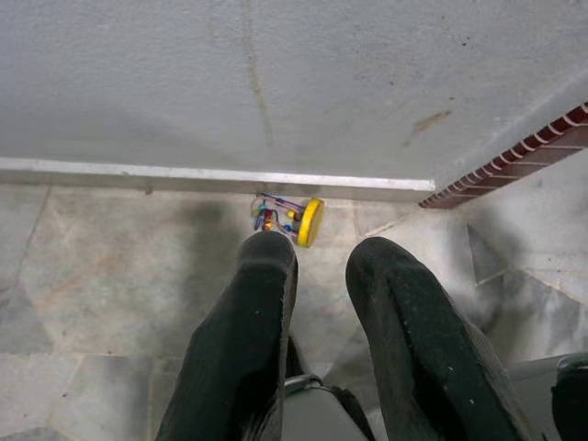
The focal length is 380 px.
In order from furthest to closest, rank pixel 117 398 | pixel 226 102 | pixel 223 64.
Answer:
pixel 117 398
pixel 226 102
pixel 223 64

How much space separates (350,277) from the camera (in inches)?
4.02

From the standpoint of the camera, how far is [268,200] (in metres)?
0.68

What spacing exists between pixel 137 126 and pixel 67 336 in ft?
1.37

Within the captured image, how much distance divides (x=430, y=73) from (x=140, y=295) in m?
0.57

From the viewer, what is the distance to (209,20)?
0.26 metres

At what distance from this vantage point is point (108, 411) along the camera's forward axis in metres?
0.62

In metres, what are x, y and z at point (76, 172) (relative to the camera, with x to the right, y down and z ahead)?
(-0.357, -0.078, 0.607)

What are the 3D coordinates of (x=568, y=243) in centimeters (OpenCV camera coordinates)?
(51.4, 4.4, 70.2)

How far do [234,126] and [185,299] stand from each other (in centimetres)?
35.6

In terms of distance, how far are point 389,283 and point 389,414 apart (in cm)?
2.6

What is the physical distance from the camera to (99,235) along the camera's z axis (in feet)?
2.20

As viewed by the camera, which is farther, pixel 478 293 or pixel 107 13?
pixel 478 293

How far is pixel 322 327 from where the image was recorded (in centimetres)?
65.5

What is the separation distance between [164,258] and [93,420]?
0.935 ft

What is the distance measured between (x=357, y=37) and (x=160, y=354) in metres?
0.58

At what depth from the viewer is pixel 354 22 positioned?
25.9 centimetres

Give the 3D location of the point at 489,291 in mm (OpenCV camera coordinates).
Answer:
(352, 131, 679)

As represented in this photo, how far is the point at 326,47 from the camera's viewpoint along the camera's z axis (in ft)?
0.94

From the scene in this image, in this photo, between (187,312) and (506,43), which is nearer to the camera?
(506,43)

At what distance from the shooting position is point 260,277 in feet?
0.23

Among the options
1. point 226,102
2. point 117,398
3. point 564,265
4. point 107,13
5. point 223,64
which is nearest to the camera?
point 107,13

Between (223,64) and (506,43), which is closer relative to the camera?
(506,43)
